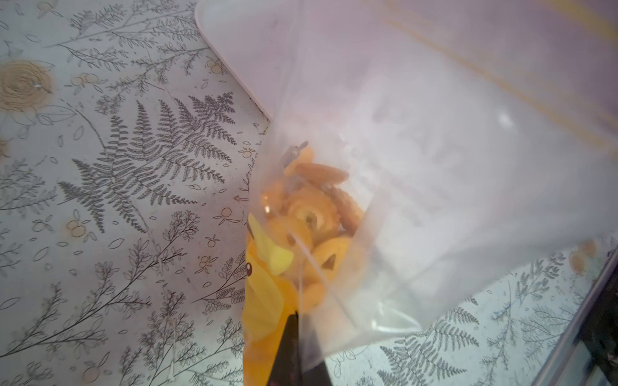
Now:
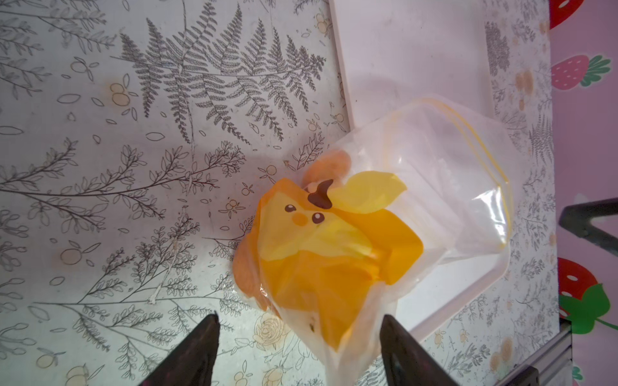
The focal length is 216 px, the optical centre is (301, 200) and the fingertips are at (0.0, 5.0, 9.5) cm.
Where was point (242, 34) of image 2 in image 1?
[151, 120]
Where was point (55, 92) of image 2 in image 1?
[30, 255]
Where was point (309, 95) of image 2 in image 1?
[231, 130]
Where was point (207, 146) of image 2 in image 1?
[161, 226]
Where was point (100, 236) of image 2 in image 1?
[107, 346]
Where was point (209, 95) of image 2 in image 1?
[145, 185]
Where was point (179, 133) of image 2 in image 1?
[134, 229]
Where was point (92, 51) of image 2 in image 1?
[43, 209]
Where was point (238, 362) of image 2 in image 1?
out of view
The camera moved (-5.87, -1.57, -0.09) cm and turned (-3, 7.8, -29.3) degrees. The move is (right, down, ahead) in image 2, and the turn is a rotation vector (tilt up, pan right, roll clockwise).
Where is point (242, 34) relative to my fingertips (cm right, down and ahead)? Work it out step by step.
In image 1: (151, 120)
Lens distortion: small
With the camera's turn undone = (151, 120) rotated by (3, -7.8, 29.3) degrees = (171, 19)
Disparity in x = 171 - 242 = -71 px
Pixels from centre = 171 - 301 = -130 px
Depth = (focal length * move right - pixels from centre * move ahead) / disparity = (216 * (-5.87) - (-130) * (-0.09)) / (-71) = (-1267.92 - 11.7) / (-71) = -1279.62 / (-71) = 18.0 cm
Right of the camera: about -4.9 cm
Down from the camera: about -13.0 cm
From the fingertips = (right, down, depth) - fingertips = (-4.9, -13.0, 18.0) - (0.0, 5.0, 9.5) = (-4.9, -18.0, 8.5) cm
Would closing now pinch that exact spot? no
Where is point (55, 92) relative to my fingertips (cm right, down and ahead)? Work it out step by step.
In image 1: (30, 255)
Lens distortion: small
With the camera's turn undone = (30, 255) rotated by (3, -7.8, 29.3) degrees = (-50, 75)
Disparity in x = -50 - 55 = -105 px
Pixels from centre = -50 - 301 = -351 px
Depth = (focal length * move right - pixels from centre * move ahead) / disparity = (216 * (-5.87) - (-351) * (-0.09)) / (-105) = (-1267.92 - 31.59) / (-105) = -1299.51 / (-105) = 12.4 cm
Right of the camera: about -14.1 cm
Down from the camera: about -5.9 cm
From the fingertips = (right, down, depth) - fingertips = (-14.1, -5.9, 12.4) - (0.0, 5.0, 9.5) = (-14.1, -10.9, 2.9) cm
Would closing now pinch that exact spot? no
